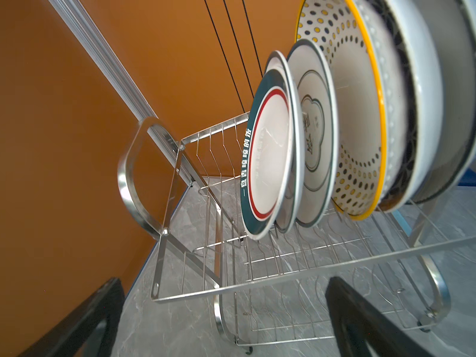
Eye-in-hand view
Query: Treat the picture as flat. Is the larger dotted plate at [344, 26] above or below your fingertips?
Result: Above
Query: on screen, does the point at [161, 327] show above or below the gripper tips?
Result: Below
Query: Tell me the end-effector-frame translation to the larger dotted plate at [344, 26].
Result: Right: 4.2 inches / up: 4.6 inches / forward: 6.0 inches
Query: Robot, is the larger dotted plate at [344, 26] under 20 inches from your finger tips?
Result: Yes
